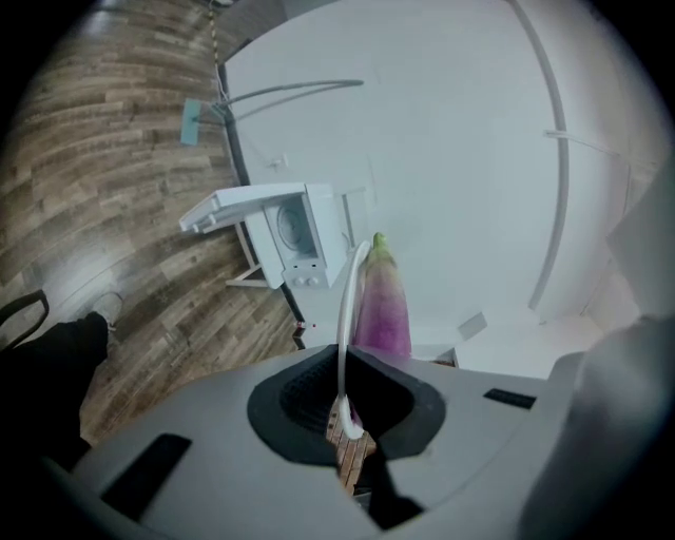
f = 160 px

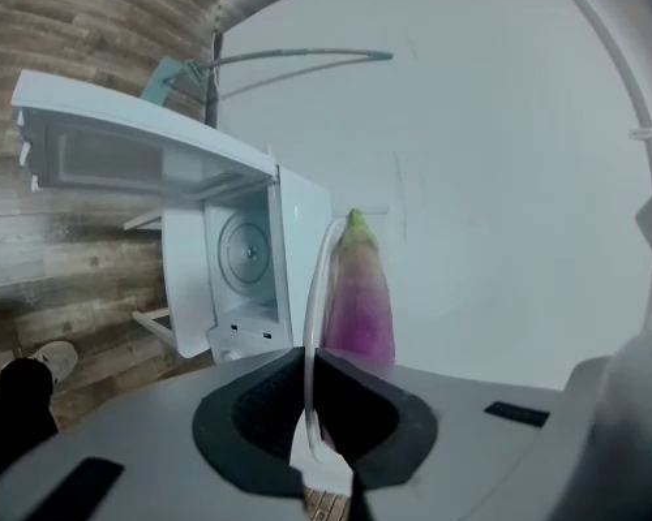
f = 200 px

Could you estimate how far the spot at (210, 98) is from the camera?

30.6 inches

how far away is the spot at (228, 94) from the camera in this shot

29.2 inches

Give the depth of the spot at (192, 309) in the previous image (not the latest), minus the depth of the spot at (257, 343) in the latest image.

10.4 inches

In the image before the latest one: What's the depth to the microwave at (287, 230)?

29.8 inches

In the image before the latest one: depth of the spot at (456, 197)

26.7 inches

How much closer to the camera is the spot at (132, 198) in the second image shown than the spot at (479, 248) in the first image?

9.0 inches

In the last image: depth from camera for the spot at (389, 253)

24.1 inches

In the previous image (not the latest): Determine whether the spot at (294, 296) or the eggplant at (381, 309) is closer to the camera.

the eggplant at (381, 309)

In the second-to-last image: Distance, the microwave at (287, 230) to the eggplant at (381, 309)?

29.0 inches

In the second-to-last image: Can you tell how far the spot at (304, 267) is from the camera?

28.5 inches

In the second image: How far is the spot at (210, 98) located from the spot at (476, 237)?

54.3 inches

